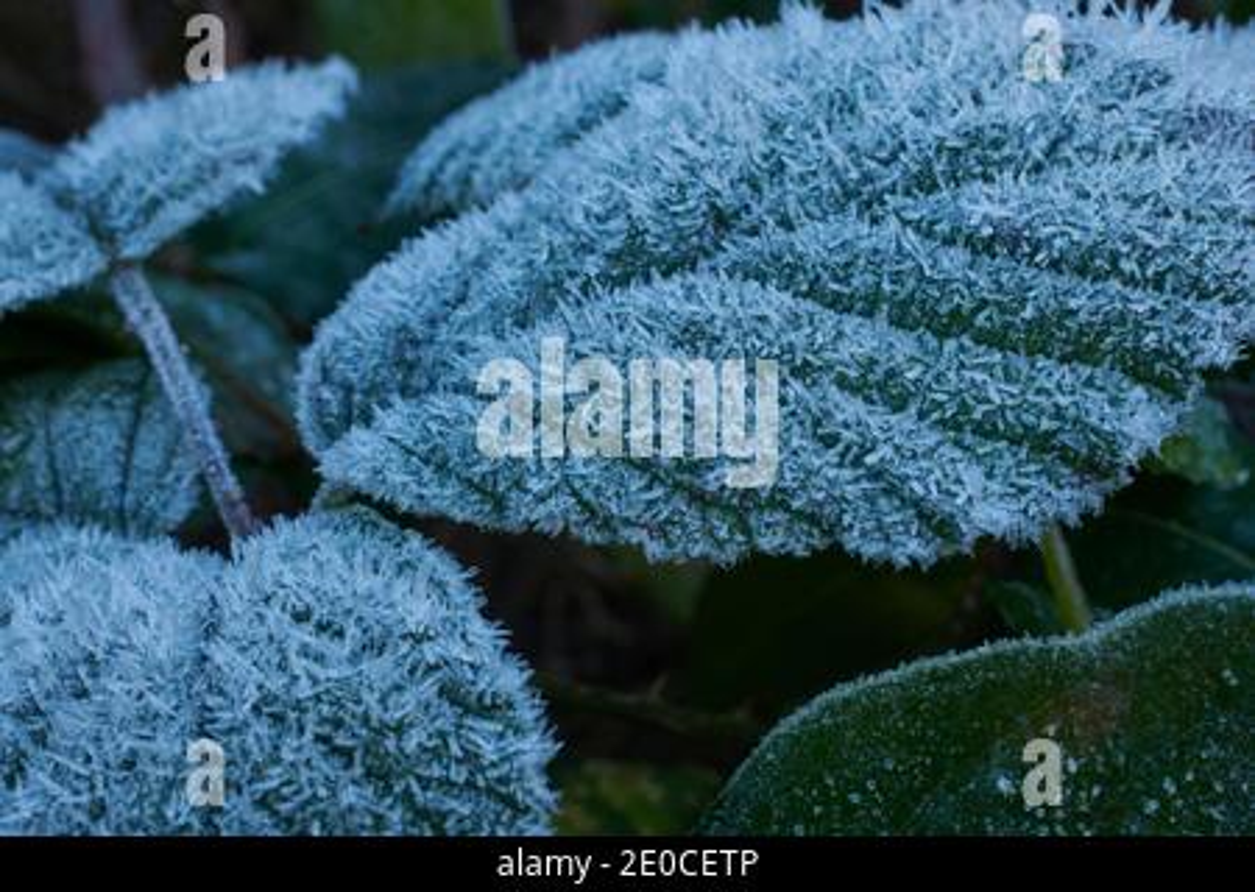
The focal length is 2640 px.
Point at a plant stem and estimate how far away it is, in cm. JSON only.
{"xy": [182, 397], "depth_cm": 24.9}
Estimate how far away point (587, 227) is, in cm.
22.9
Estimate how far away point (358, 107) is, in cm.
32.2
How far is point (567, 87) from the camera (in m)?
0.26
